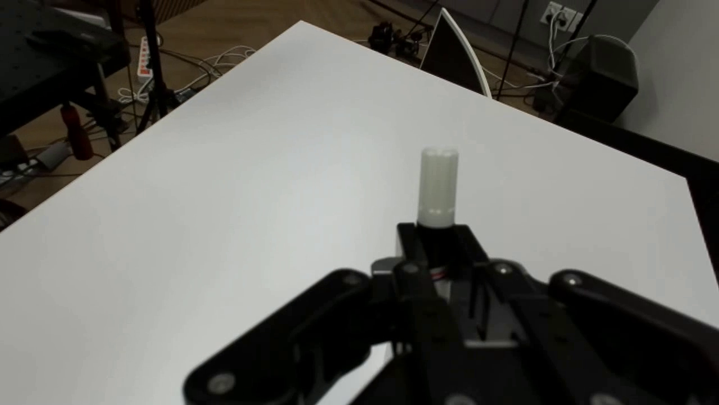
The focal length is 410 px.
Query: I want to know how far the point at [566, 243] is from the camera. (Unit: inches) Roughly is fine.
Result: 23in
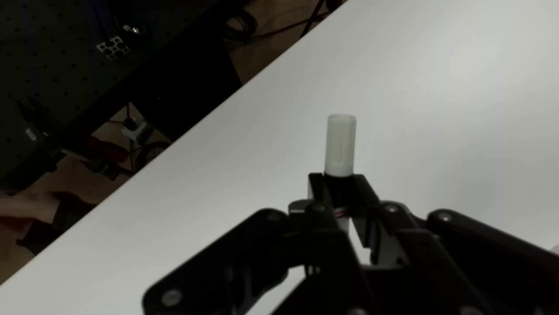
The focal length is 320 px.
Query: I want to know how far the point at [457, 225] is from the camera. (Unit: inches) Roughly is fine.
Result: 5in
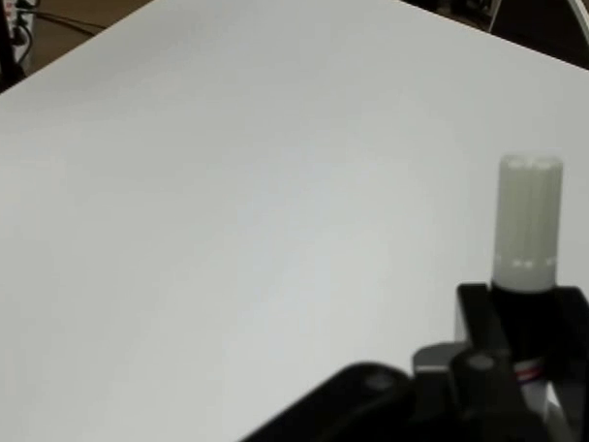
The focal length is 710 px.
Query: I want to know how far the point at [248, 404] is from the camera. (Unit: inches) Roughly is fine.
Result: 16in
